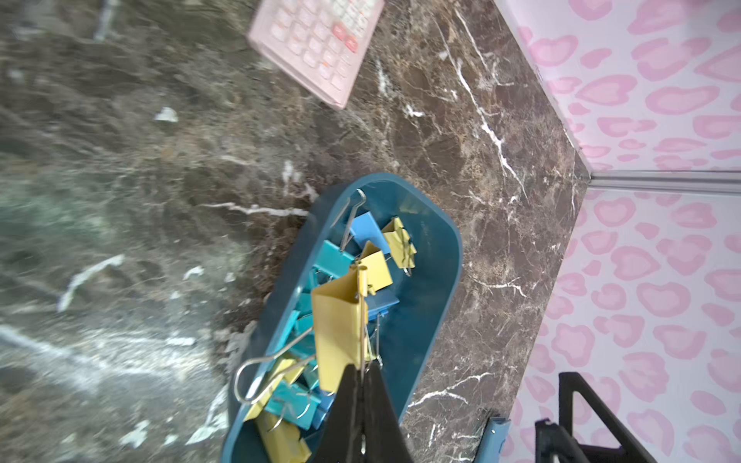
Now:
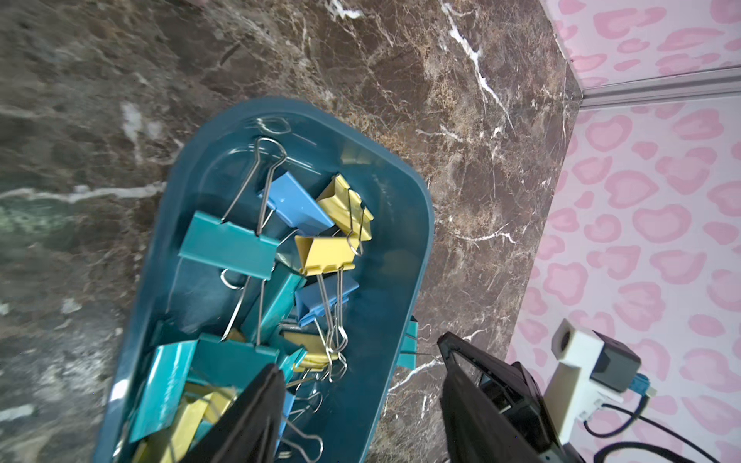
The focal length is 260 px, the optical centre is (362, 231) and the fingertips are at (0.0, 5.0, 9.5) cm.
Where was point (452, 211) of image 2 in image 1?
[472, 258]
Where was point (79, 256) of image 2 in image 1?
[242, 246]
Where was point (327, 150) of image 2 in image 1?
[391, 200]
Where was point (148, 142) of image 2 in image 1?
[292, 183]
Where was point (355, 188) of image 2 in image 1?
[406, 228]
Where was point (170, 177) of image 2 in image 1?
[312, 210]
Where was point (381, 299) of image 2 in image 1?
[414, 318]
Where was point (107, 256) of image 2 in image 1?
[255, 249]
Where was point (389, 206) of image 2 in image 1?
[428, 245]
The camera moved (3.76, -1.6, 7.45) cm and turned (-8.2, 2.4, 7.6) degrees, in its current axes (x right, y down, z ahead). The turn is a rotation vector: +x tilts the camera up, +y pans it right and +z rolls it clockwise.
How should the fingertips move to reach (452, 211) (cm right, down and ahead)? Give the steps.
Same point in image 1: (472, 258)
Lens distortion: small
Corrected for the turn = (472, 258) rotated by (8.2, -2.4, -7.6) degrees = (459, 207)
Parallax in x = 459 - 452 = 7 px, too small to triangulate
Depth ≈ 31.8 cm
Right of the camera ≈ 11.1 cm
Down from the camera ≈ -2.2 cm
From the fingertips = (right, down, depth) - fingertips = (11.1, -2.2, 31.8) - (0.0, 5.0, 9.5) = (11.1, -7.2, 22.3) cm
Between the fingers? no
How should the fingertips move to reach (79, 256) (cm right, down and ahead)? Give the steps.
Same point in image 1: (242, 246)
Lens distortion: small
Corrected for the turn = (242, 246) rotated by (8.2, -2.4, -7.6) degrees = (229, 226)
Parallax in x = 229 - 79 = 150 px
Pixels from centre = 229 - 362 = -133 px
Depth = (focal length * move right - pixels from centre * move ahead) / parallax = (260 * 3.76 - (-133) * 7.45) / 150 = (977.6 - (-990.85)) / 150 = 1968.45 / 150 = 13.1 cm
Right of the camera = (x - centre x) * depth / focal length = (79 - 362) * 13.1 / 260 = -14.3 cm
Down from the camera = (y - centre y) * depth / focal length = (256 - 231) * 13.1 / 260 = 1.3 cm
From the fingertips = (right, down, depth) - fingertips = (-14.3, 1.3, 13.1) - (0.0, 5.0, 9.5) = (-14.3, -3.7, 3.6) cm
Between the fingers? no
